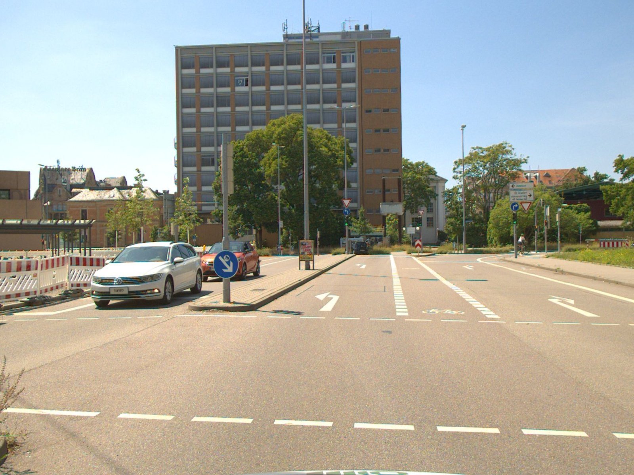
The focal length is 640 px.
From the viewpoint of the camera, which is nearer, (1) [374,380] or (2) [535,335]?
(1) [374,380]

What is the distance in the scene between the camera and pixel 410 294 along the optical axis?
1761cm

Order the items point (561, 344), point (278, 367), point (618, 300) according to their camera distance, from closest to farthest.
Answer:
point (278, 367) → point (561, 344) → point (618, 300)

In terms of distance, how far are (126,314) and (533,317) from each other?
8.37m

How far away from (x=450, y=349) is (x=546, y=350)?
4.42ft

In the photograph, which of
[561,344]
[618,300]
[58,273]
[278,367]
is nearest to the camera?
[278,367]

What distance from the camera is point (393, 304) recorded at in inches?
587

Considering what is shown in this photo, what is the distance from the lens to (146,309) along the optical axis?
573 inches

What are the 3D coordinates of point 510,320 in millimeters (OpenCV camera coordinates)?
(3729, 1520, 12313)

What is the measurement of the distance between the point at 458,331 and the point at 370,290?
834cm

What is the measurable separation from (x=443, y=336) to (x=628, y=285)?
551 inches

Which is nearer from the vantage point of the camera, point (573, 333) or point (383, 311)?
point (573, 333)

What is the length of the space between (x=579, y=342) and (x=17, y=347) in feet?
27.5

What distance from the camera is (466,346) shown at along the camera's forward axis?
929cm

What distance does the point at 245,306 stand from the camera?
45.0 ft

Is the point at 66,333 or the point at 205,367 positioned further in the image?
the point at 66,333

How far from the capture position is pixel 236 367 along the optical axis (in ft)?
25.3

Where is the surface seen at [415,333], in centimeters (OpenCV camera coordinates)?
(162, 150, 1051)

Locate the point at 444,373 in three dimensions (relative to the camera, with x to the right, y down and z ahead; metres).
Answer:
(1.48, 1.51, 7.44)

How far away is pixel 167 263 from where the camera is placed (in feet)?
52.5

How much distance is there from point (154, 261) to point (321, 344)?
26.1 ft

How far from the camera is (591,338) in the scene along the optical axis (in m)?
10.1

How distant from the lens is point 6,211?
4667 cm
